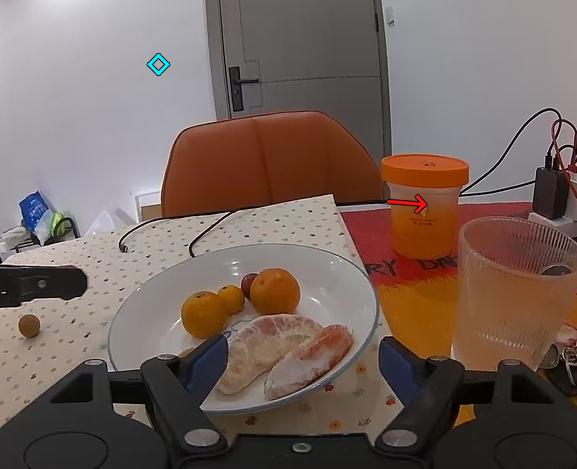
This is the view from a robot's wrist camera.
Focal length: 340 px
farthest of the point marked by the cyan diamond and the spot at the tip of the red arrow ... point marked by the cyan diamond
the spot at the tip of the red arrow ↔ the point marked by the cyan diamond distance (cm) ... 167.6
